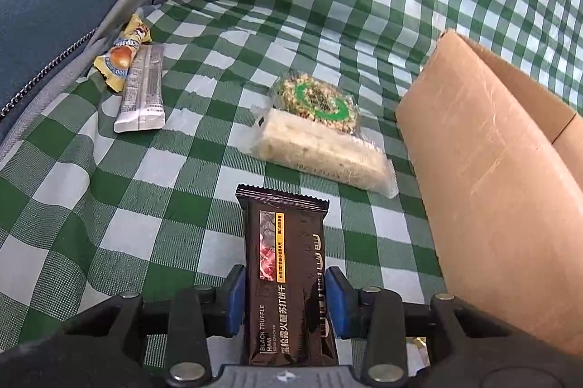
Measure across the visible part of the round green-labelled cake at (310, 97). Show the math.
Physical size ≈ 8.9 cm
Opposite edges: (274, 84), (358, 116)
Size in the image = √((358 - 274)² + (116 - 84)²) = 90 px
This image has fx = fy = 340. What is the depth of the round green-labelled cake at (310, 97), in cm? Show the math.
Distance from the camera = focal length · physical size / size in the image = 340 · 8.9 / 90 = 33.6 cm
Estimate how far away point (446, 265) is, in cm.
24.6
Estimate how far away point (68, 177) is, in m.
0.174
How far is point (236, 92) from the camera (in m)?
0.319
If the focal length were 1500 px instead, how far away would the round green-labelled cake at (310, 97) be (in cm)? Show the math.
Distance from the camera = focal length · physical size / size in the image = 1500 · 8.9 / 90 = 148.3 cm
